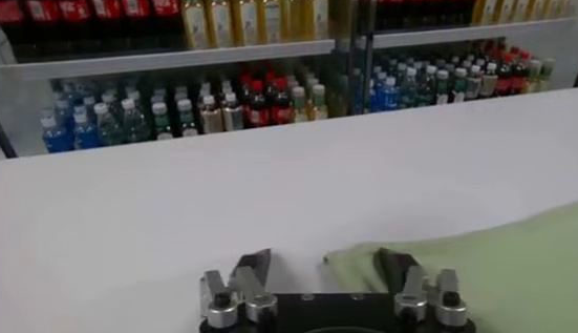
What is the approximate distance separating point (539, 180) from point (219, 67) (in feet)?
3.644

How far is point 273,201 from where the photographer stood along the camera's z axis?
292 millimetres

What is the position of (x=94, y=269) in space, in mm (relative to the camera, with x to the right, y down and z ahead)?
(-129, 69, 233)

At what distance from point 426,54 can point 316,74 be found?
0.525 metres

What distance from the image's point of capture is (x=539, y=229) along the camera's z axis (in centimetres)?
25.4

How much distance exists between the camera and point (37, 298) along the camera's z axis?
214 millimetres

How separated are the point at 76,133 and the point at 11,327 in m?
0.940

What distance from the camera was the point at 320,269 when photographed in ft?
0.755

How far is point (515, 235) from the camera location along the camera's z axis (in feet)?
0.820

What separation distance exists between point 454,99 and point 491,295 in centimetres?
124.3

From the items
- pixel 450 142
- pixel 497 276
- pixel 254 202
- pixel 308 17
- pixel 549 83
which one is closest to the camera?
pixel 497 276

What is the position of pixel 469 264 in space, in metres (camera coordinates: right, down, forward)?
(0.124, 0.067, 0.229)

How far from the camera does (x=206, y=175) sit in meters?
0.326

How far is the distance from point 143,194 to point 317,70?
3.380 feet

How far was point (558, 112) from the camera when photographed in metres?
0.424

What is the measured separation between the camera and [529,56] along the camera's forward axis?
1.304 meters

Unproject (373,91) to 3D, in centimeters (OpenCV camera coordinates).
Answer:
(29.7, -25.9, 120.6)

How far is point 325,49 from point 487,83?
68.4 centimetres

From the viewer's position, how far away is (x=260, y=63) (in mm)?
1222

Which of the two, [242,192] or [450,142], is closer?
[242,192]

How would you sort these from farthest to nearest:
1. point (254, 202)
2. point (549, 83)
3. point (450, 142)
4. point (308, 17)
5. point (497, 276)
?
point (549, 83), point (308, 17), point (450, 142), point (254, 202), point (497, 276)

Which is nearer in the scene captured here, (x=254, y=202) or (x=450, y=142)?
(x=254, y=202)

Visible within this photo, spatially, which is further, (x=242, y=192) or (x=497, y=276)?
(x=242, y=192)
